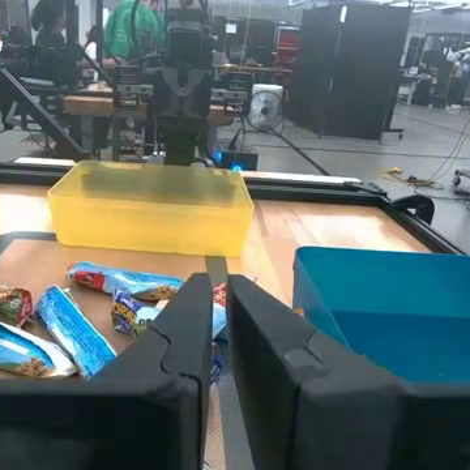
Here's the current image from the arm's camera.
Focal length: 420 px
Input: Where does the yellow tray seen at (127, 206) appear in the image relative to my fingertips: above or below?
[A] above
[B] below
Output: A
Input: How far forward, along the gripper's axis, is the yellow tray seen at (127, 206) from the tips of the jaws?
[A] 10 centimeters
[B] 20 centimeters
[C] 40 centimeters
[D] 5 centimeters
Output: C
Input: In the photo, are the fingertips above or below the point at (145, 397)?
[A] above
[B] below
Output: A
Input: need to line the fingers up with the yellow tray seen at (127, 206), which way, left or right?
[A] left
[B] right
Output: A
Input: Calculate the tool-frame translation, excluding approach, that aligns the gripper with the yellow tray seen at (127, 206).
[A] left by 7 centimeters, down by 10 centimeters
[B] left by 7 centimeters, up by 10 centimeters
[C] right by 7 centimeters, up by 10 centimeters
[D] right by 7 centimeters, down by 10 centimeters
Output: A
